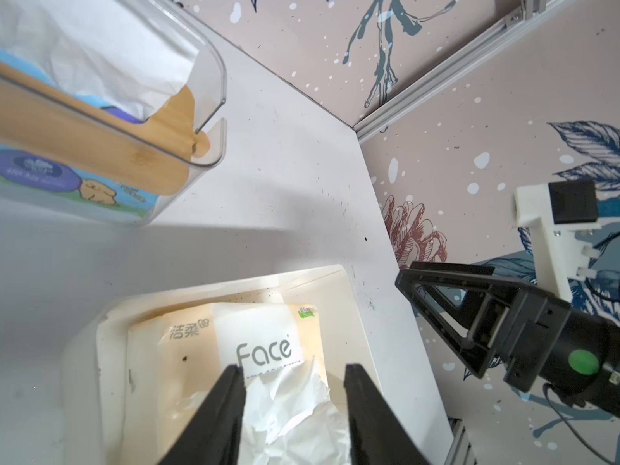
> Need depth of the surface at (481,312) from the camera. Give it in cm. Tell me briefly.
18.8 cm, roughly.
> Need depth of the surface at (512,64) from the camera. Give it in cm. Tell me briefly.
58.5 cm, roughly.
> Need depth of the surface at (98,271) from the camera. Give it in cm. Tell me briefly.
18.5 cm, roughly.
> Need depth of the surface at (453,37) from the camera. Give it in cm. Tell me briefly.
62.1 cm, roughly.
